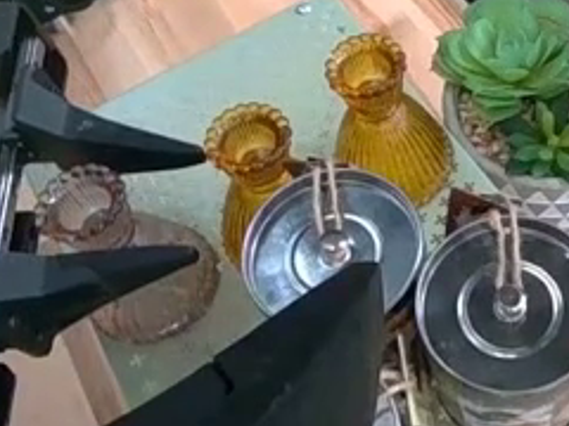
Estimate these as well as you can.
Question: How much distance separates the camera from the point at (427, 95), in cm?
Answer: 62.8 cm

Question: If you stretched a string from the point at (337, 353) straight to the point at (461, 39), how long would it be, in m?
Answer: 0.408 m

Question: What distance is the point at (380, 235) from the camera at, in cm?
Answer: 32.1 cm

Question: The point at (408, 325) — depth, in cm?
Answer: 30.4 cm

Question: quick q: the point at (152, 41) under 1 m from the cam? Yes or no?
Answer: Yes

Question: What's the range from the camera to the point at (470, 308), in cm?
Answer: 29.5 cm

